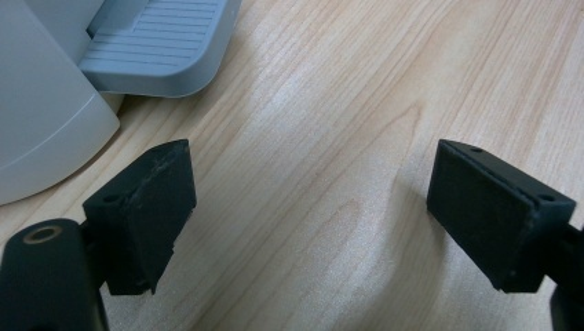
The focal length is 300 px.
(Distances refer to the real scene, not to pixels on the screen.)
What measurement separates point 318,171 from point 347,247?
28 millimetres

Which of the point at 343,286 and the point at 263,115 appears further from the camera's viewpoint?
the point at 263,115

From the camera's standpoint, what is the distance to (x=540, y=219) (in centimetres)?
5.9

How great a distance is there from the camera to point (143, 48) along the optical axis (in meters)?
0.090

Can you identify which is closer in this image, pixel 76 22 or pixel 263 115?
pixel 76 22

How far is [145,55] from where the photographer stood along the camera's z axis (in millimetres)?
89

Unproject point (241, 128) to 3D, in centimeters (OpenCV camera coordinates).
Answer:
(-1.9, -1.4, 11.4)

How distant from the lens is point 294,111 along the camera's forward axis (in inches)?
4.65

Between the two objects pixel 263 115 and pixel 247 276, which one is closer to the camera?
pixel 247 276

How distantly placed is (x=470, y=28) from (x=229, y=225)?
13.9 centimetres

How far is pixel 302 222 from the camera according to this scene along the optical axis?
0.100 meters

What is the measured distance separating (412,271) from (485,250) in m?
0.027

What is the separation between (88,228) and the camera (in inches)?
2.53

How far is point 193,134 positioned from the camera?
11.3cm

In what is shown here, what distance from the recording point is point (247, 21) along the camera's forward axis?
13.7cm

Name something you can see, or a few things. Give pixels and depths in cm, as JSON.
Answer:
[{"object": "bin pedal", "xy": [154, 47], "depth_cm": 9.0}]

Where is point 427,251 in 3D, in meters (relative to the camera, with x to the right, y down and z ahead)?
(0.044, 0.028, 0.097)

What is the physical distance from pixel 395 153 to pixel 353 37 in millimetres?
59
